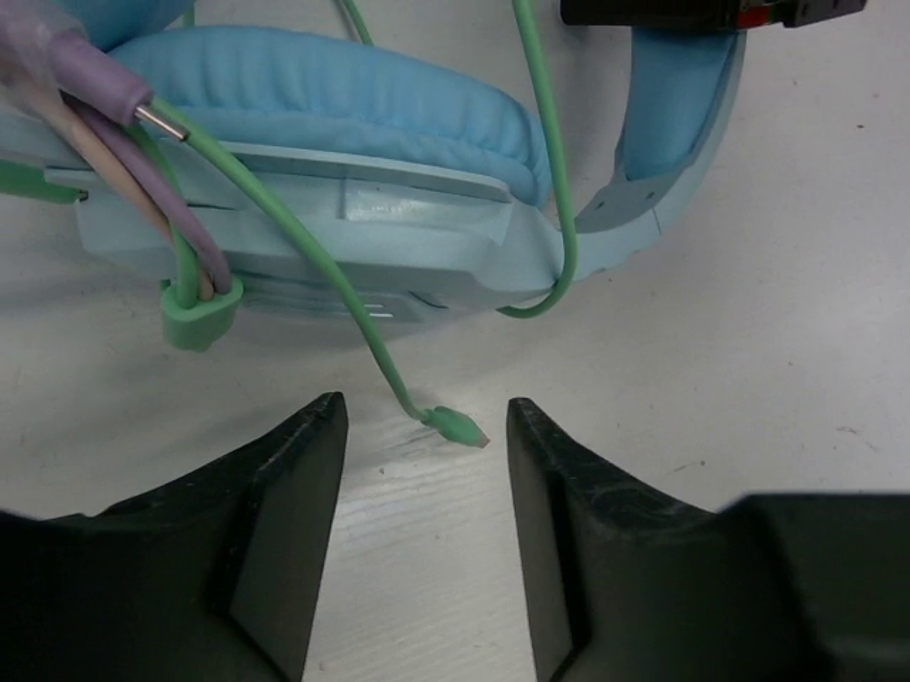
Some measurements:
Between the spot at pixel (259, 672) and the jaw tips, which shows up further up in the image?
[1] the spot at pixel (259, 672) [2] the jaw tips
[2] the jaw tips
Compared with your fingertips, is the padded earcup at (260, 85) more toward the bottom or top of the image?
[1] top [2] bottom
[1] top
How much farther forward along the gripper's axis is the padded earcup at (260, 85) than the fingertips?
0.7 inches
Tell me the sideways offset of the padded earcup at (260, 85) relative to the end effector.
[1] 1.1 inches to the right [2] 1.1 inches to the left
[2] 1.1 inches to the left
